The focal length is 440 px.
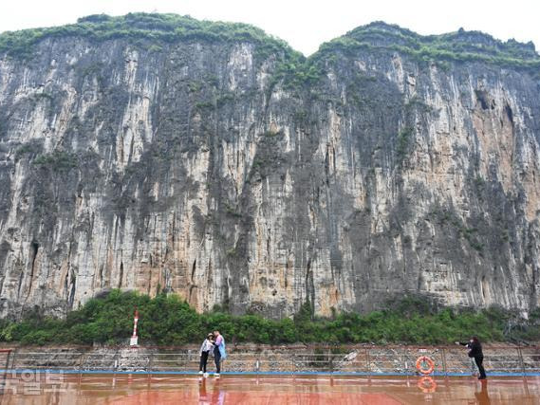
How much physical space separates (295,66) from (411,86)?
966 centimetres

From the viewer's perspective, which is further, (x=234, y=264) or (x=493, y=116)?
(x=493, y=116)

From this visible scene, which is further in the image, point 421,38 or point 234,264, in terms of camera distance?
point 421,38

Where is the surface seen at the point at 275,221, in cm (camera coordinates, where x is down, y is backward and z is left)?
(130, -3029, -39)

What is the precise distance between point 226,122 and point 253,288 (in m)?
12.8

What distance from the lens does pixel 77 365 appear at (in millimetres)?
21778

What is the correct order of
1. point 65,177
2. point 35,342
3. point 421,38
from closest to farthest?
point 35,342, point 65,177, point 421,38

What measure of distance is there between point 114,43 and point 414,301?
30.9 metres

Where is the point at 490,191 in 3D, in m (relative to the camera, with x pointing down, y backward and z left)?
(-0.87, -33.76, -16.75)

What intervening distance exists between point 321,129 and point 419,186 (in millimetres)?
8421

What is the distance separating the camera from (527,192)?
34.3 metres

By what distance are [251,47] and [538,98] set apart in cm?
2460

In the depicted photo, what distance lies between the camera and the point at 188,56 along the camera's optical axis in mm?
36266

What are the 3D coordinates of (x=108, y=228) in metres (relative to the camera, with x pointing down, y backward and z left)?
(1.75, -30.00, 11.02)

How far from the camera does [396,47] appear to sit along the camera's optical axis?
124ft

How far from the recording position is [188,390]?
1101 cm

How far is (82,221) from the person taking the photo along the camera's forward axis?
98.9ft

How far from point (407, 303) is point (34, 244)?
25275 mm

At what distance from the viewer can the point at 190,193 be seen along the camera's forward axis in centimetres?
3070

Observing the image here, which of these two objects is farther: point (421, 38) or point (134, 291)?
point (421, 38)

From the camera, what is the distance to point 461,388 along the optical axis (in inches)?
457

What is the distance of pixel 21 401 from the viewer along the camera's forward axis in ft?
32.3

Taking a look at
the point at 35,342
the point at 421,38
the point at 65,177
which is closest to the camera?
the point at 35,342
